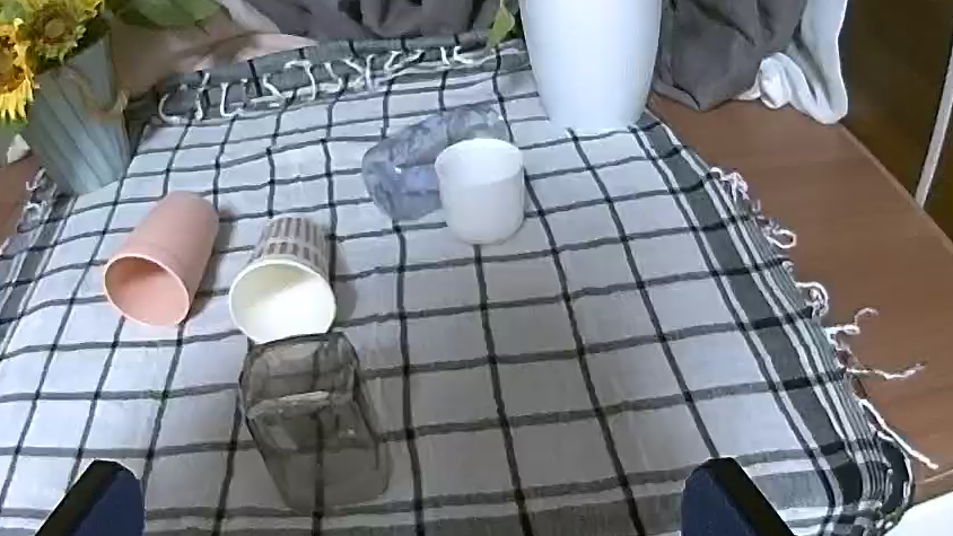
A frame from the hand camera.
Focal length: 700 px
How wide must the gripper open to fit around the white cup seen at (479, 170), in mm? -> 65 millimeters
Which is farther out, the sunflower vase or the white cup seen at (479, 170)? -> the sunflower vase
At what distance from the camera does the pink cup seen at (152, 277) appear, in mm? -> 530 millimeters
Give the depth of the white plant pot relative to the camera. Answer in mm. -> 593 millimeters
